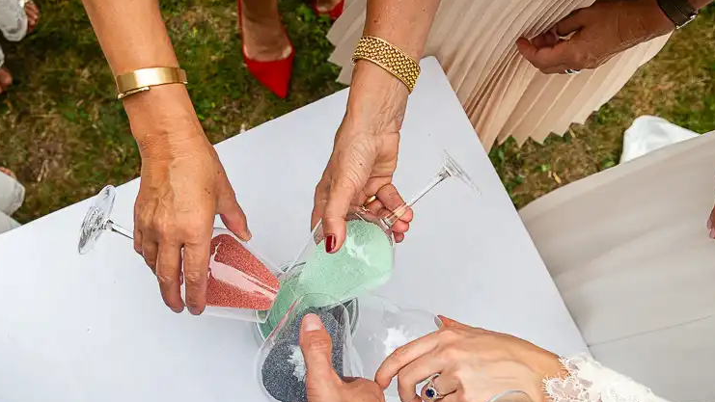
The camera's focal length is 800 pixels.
Weighing the wine glass at [289, 395] against the red high heel shoe at [268, 67] for camera distance, the nearer is the wine glass.
Judging from the image, the gold bangle bracelet at [147, 80] is about 64 mm long.
The gold bangle bracelet at [147, 80] has a depth from the camera of 713 mm.
The estimated distance from the red high heel shoe at [268, 67] to the wine glass at [289, 395] is 825 mm.
